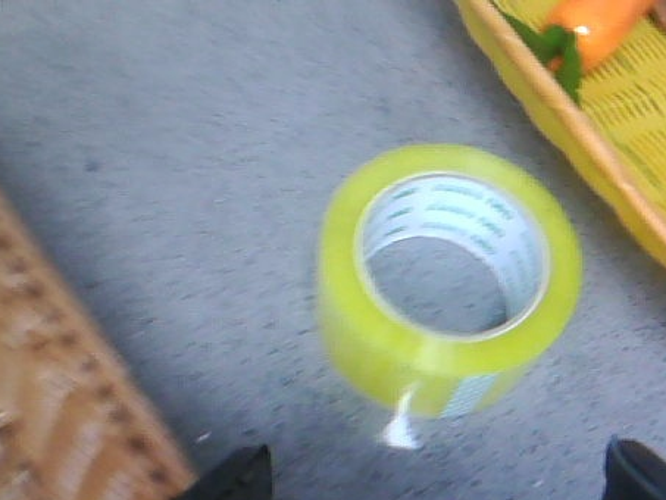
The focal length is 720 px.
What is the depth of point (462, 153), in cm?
31.7
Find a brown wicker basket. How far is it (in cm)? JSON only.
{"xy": [71, 456], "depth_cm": 23.4}
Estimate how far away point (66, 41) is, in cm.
35.2
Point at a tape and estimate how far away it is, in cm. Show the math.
Position in the image: (456, 194)
Edges: (449, 144), (449, 415)
Apparent size = 415 - 144 = 271 px
True size ≈ 11.7 cm
Distance from the camera = focal length · true size / apparent size = 720 · 11.7 / 271 = 31.1 cm
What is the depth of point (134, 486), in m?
0.22
